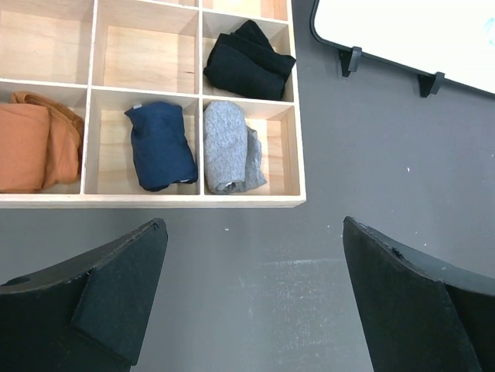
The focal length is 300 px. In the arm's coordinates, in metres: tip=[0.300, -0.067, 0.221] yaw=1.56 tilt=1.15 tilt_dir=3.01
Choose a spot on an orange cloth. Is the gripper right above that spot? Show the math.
Orange cloth: at (63, 170)
Spot straight below the gripper: (208, 249)
Offset right in the image ≈ -0.150 m
Offset up in the image ≈ 0.071 m
Image right, in the arm's axes = (cos(yaw), sin(yaw)) = (cos(1.56), sin(1.56)) = (0.011, 1.000)
Image up, in the arm's axes = (-sin(yaw), cos(yaw)) = (-1.000, 0.011)
Move = offset right × image right + offset up × image up = -0.150 × (0.011, 1.000) + 0.071 × (-1.000, 0.011) = (-0.073, -0.149) m
Goal = tip + move = (0.300, -0.067) + (-0.073, -0.149) = (0.227, -0.216) m
Length of the move = √((-0.073)² + (-0.149)²) = 0.166 m
Lined up (within 0.02 m)? 0.166 ≥ 0.02, so no
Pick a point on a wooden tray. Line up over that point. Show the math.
Wooden tray: at (102, 57)
Spot straight below the gripper: (208, 249)
Offset right in the image ≈ -0.132 m
Offset up in the image ≈ 0.212 m
Image right, in the arm's axes = (cos(yaw), sin(yaw)) = (cos(1.56), sin(1.56)) = (0.011, 1.000)
Image up, in the arm's axes = (-sin(yaw), cos(yaw)) = (-1.000, 0.011)
Move = offset right × image right + offset up × image up = -0.132 × (0.011, 1.000) + 0.212 × (-1.000, 0.011) = (-0.213, -0.130) m
Goal = tip + move = (0.300, -0.067) + (-0.213, -0.130) = (0.087, -0.197) m
Length of the move = √((-0.213)² + (-0.130)²) = 0.250 m
Lined up already (within 0.02 m)? 0.250 ≥ 0.02, so no
